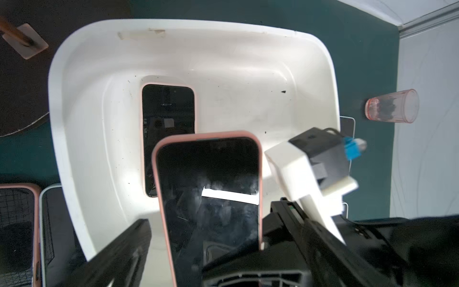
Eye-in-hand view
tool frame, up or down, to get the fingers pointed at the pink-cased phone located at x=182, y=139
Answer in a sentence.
The gripper should go up.
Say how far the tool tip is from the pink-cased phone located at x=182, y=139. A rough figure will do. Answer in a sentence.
It's 6 cm.
